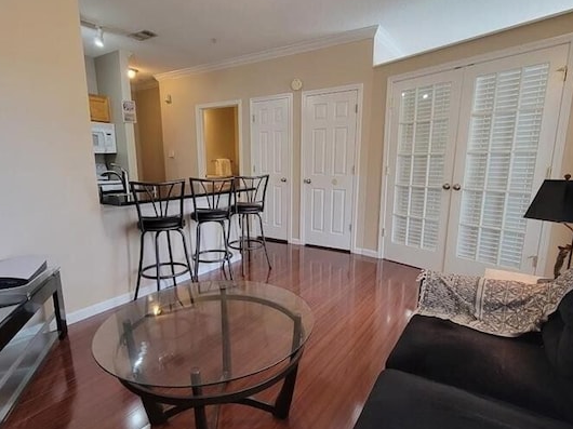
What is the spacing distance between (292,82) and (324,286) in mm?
2797

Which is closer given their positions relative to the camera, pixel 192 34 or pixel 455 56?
pixel 455 56

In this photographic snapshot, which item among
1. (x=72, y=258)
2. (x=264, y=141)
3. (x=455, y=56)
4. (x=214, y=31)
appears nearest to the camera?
(x=72, y=258)

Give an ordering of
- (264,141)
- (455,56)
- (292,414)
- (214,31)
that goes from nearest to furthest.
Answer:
(292,414)
(455,56)
(214,31)
(264,141)

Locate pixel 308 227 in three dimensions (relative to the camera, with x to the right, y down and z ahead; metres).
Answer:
(0.31, 0.19, 4.77)

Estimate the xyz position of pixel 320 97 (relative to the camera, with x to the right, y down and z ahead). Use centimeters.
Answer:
(43, -149, 438)

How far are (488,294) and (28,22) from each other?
3.17m

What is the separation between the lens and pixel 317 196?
4.63m

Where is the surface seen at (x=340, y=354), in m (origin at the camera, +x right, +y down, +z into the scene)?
(0.34, 0.90, 2.12)

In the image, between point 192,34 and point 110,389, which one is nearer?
point 110,389

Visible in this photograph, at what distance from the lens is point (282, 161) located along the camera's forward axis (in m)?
4.83

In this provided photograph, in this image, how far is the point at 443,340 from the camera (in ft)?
4.87

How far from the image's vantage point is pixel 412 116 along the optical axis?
374 centimetres

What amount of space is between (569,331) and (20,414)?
96.1 inches

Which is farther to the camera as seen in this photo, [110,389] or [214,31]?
[214,31]

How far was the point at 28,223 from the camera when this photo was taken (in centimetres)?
220

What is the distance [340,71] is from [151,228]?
2962mm

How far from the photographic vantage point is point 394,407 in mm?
1108

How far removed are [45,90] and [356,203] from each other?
10.9 feet

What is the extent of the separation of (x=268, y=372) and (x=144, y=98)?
6.41 metres

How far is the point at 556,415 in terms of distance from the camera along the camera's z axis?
1155 mm

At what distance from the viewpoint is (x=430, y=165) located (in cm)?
362

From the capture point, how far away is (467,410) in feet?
3.63
